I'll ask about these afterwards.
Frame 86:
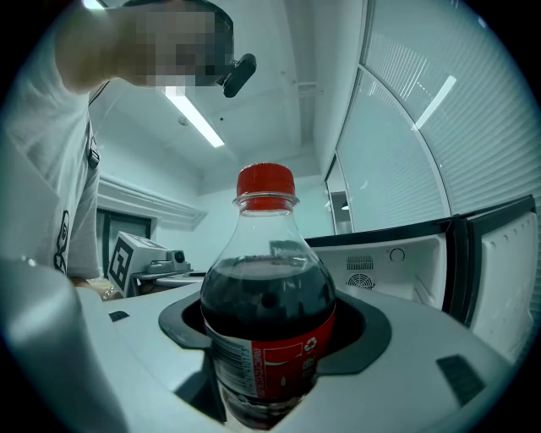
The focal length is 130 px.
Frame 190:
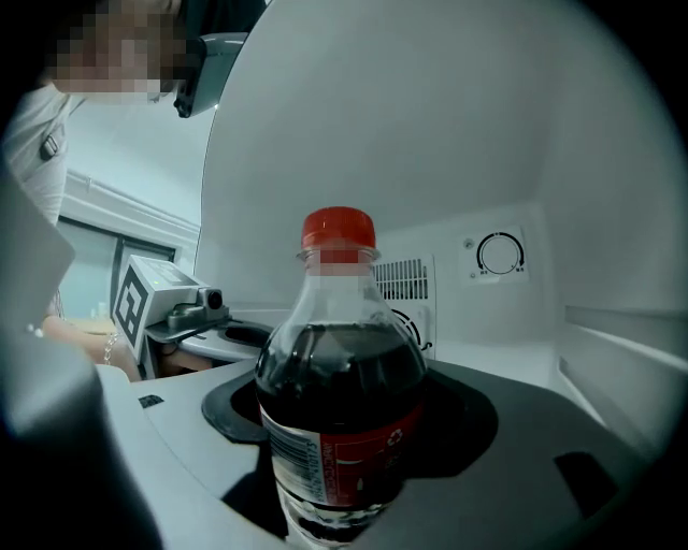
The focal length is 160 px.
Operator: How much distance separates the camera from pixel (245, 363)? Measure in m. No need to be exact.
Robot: 0.1m
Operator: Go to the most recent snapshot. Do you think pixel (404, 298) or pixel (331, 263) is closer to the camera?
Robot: Pixel (331, 263)
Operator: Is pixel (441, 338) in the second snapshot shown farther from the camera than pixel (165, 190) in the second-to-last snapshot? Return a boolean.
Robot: False
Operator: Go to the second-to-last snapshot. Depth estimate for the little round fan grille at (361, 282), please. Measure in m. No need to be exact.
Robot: 0.3m
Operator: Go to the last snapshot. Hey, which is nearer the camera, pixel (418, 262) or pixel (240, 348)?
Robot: Pixel (240, 348)
